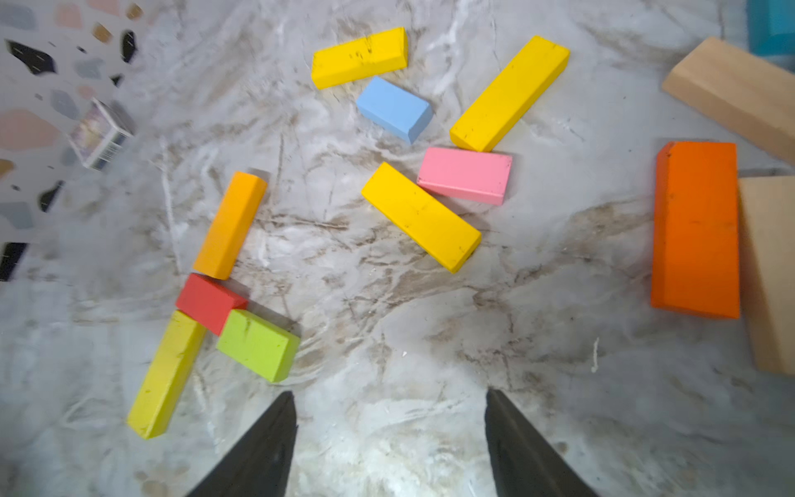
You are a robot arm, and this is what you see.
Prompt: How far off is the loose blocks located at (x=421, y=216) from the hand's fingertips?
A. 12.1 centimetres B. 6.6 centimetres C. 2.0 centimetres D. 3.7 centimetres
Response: A

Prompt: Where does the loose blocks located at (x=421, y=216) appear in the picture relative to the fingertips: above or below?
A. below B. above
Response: B

